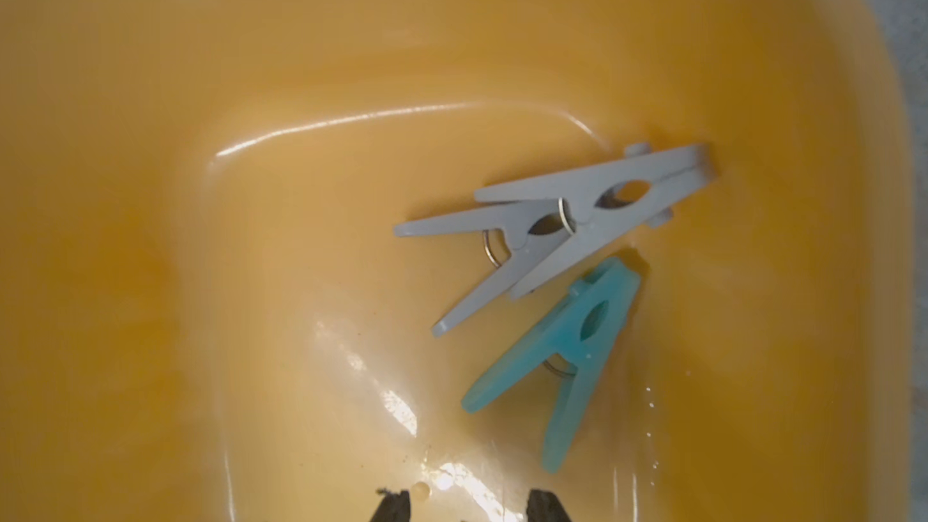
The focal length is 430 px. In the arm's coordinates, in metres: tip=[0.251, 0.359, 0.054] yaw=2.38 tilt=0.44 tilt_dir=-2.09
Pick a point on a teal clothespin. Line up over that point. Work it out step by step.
Teal clothespin: at (562, 351)
Going straight down, the gripper lands at: (483, 442)
Offset right in the image ≈ 0.022 m
Offset up in the image ≈ 0.028 m
Image right, in the arm's axes = (cos(yaw), sin(yaw)) = (cos(2.38), sin(2.38)) = (-0.724, 0.690)
Image up, in the arm's axes = (-sin(yaw), cos(yaw)) = (-0.690, -0.724)
Move = offset right * image right + offset up * image up = 0.022 * (-0.724, 0.690) + 0.028 * (-0.690, -0.724) = (-0.035, -0.005) m
New position = tip + move = (0.251, 0.359) + (-0.035, -0.005) = (0.216, 0.354) m
Length of the move = sqrt((-0.035)^2 + (-0.005)^2) = 0.035 m
Lined up before moving (within 0.02 m)? 0.035 >= 0.02, so no
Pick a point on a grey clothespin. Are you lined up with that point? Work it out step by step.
Grey clothespin: at (557, 221)
Going straight down, the gripper lands at: (483, 442)
Offset right in the image ≈ 0.020 m
Offset up in the image ≈ 0.060 m
Image right, in the arm's axes = (cos(yaw), sin(yaw)) = (cos(2.38), sin(2.38)) = (-0.724, 0.690)
Image up, in the arm's axes = (-sin(yaw), cos(yaw)) = (-0.690, -0.724)
Move = offset right * image right + offset up * image up = 0.020 * (-0.724, 0.690) + 0.060 * (-0.690, -0.724) = (-0.056, -0.030) m
New position = tip + move = (0.251, 0.359) + (-0.056, -0.030) = (0.195, 0.329) m
Length of the move = sqrt((-0.056)^2 + (-0.030)^2) = 0.064 m
Lined up (within 0.02 m)? 0.064 >= 0.02, so no
